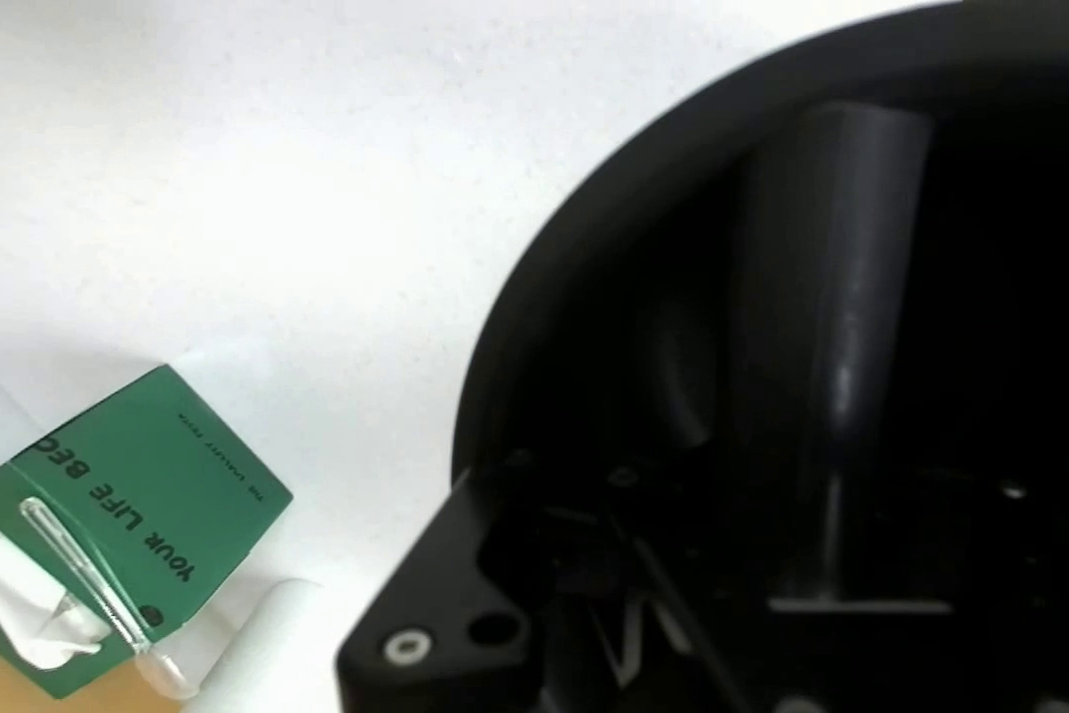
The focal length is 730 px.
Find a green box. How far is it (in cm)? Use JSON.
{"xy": [147, 475], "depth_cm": 40.5}
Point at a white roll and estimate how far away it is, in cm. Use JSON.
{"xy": [271, 672], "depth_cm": 46.0}
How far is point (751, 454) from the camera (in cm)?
12.4
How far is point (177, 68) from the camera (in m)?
0.38
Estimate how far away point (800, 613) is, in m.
0.09
